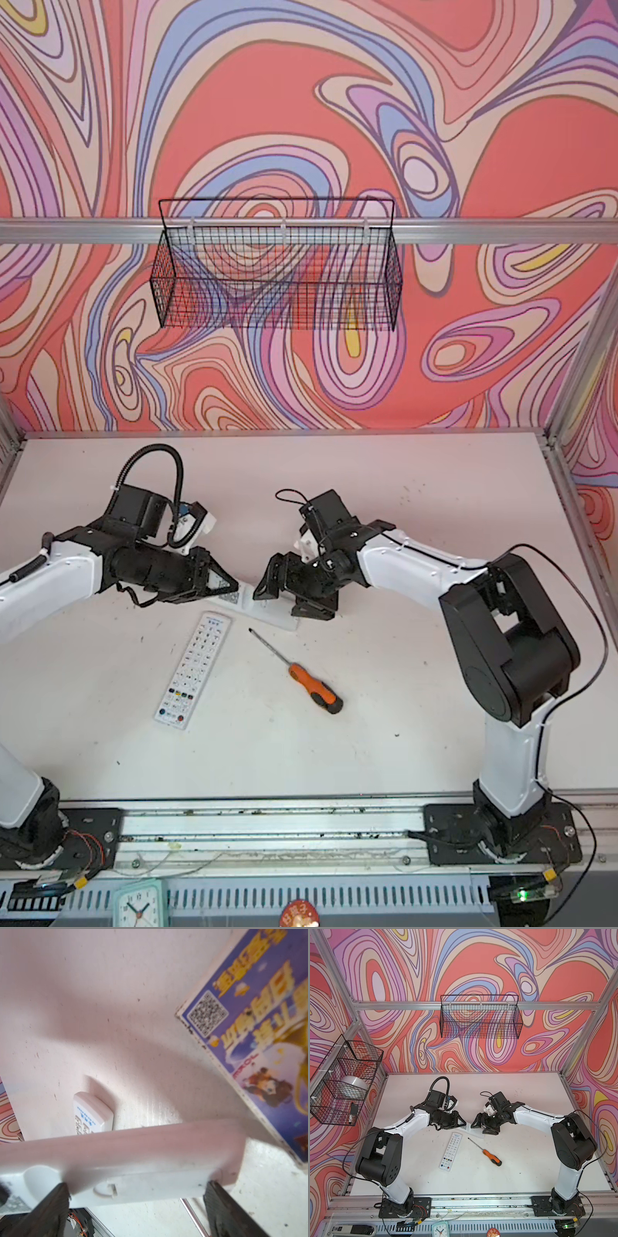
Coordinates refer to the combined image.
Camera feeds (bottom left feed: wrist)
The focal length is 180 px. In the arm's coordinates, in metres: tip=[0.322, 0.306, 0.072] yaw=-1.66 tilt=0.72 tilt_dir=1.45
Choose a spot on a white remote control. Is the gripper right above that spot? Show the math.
White remote control: at (112, 1151)
Where the gripper would land: (139, 1187)
Error right in the picture ≈ -0.012 m
Error up in the picture ≈ 0.021 m
Picture right, in the arm's axes = (cos(yaw), sin(yaw)) = (cos(-1.66), sin(-1.66)) = (-0.089, -0.996)
Picture up, in the arm's axes = (-sin(yaw), cos(yaw)) = (0.996, -0.089)
Move = error right · picture right + error up · picture up = -0.012 · (-0.089, -0.996) + 0.021 · (0.996, -0.089) = (0.022, 0.010) m
Goal = tip + move = (0.322, 0.306) + (0.022, 0.010) = (0.344, 0.316) m
Distance to move = √(0.022² + 0.010²) = 0.024 m
Lined up (within 0.02 m)? 0.024 ≥ 0.02, so no
